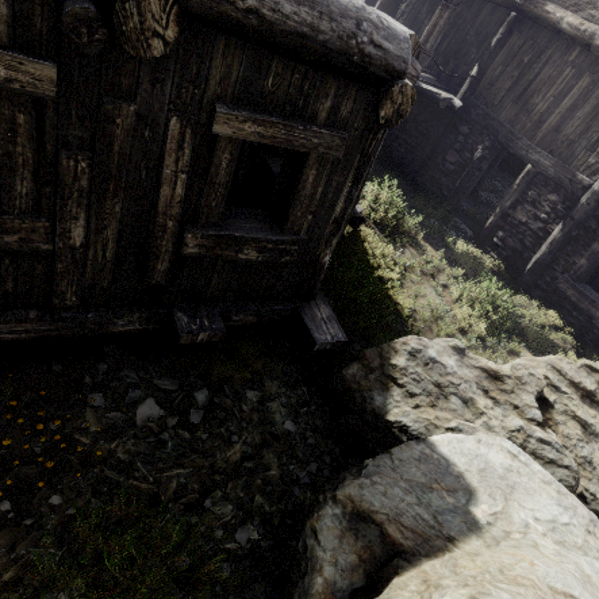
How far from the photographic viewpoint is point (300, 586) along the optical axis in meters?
2.87

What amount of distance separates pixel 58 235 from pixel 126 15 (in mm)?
1684

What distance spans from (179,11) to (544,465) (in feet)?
16.9

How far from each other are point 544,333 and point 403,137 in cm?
791

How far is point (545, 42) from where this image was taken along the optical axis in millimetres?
10130

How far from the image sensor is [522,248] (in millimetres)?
10317

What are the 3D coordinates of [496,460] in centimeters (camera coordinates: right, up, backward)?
(182, -148, -388)

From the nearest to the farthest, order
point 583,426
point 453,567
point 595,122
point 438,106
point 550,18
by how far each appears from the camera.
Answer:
point 453,567
point 583,426
point 595,122
point 550,18
point 438,106

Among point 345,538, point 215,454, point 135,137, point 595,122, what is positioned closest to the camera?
point 345,538

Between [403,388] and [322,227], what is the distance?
78.4 inches

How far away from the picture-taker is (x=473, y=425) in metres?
4.44

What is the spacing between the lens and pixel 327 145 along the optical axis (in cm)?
400

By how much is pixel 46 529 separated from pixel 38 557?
188 millimetres

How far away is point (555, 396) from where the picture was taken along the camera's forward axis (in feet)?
16.3

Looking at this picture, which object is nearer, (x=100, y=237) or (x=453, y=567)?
(x=453, y=567)

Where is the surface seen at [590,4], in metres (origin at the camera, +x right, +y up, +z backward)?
(6.44, 6.51, -9.36)

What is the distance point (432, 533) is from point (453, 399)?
1.83 meters

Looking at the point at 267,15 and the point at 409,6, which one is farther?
the point at 409,6

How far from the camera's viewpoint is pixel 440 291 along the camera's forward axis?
8478 millimetres

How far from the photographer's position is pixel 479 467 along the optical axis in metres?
3.76

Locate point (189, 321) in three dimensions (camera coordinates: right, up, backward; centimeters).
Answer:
(-110, -22, -446)

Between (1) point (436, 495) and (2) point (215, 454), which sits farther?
(2) point (215, 454)

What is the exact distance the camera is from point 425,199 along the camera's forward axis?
1145 centimetres
